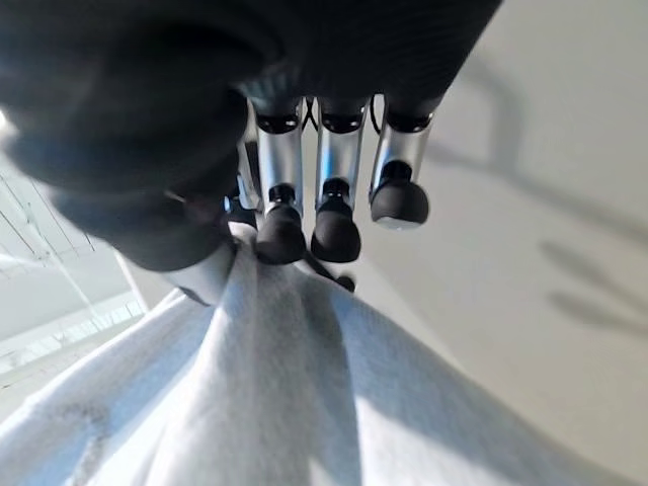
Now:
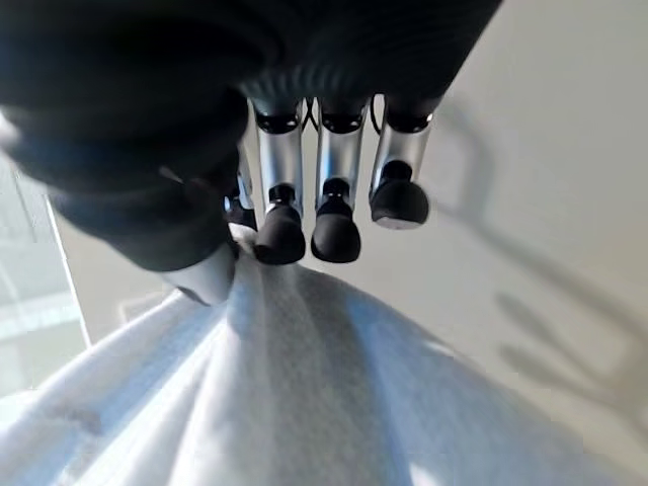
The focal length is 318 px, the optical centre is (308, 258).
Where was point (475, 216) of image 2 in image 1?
[504, 165]
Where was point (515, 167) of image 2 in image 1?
[546, 98]
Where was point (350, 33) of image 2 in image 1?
on the gripper
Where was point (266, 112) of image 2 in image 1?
on the gripper
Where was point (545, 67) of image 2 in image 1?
out of view
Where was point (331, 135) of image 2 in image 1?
on the gripper
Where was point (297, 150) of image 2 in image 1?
on the gripper
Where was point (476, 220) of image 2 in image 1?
[505, 170]
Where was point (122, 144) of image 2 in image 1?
on the gripper
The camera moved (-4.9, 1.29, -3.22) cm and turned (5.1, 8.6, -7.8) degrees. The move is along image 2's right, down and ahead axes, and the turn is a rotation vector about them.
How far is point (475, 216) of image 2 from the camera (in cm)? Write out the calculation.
In image 1: (504, 165)
Lens distortion: small
Without the rotation = (504, 165) rotated by (-5.1, -8.6, 7.8) degrees = (448, 222)
Disparity in x = 448 - 475 = -27 px
Pixels from centre = 448 - 308 = 140 px
Depth = (focal length × move right - pixels from centre × move ahead) / disparity = (318 × (-4.9) - 140 × (-3.22)) / (-27) = (-1558.2 - (-450.8)) / (-27) = -1107.4 / (-27) = 41.0 cm
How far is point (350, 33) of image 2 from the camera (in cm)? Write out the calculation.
In image 1: it moves with the camera, so can't triangulate
Estimated depth ≈ 6.4 cm
